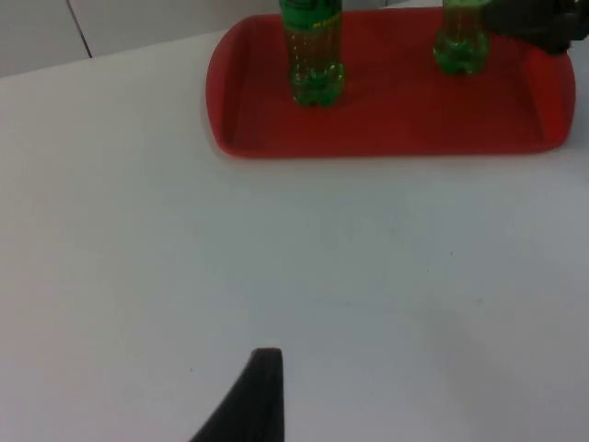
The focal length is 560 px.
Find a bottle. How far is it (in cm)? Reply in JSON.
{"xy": [311, 22], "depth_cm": 53.3}
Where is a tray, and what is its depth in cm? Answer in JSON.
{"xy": [399, 106], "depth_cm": 60.5}
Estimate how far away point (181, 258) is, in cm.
50.2
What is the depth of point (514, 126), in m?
0.569
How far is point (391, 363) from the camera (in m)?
0.423
